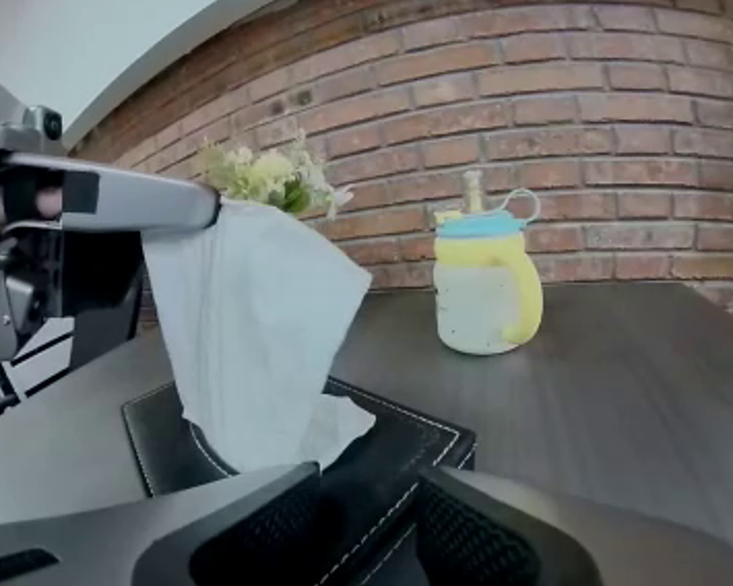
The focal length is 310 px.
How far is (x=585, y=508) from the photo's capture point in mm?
58

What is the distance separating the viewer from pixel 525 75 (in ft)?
1.53

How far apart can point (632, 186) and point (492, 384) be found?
0.49 m

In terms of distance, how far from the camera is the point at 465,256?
335 millimetres

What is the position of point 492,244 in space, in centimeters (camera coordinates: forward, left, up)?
(32.0, -13.5, 5.3)

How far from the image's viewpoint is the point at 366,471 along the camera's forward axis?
0.11 metres

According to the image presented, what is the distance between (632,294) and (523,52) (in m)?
0.47

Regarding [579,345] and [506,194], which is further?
[506,194]

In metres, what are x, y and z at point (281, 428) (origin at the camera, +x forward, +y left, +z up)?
(0.130, 0.039, -0.061)

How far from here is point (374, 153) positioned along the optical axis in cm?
60.6

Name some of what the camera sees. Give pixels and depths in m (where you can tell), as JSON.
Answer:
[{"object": "black leather tissue box", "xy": [395, 434], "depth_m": 0.131}, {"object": "white tissue", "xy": [240, 333]}, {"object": "dark table", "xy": [709, 378]}]

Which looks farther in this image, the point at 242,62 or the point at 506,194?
the point at 242,62

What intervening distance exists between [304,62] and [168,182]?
0.64 m

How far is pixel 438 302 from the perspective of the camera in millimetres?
386

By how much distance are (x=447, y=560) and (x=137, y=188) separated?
19.2 centimetres

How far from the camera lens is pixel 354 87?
57.4cm

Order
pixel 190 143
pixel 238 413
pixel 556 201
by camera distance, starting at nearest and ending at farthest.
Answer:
pixel 238 413 → pixel 556 201 → pixel 190 143

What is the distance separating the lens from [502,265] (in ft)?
1.04
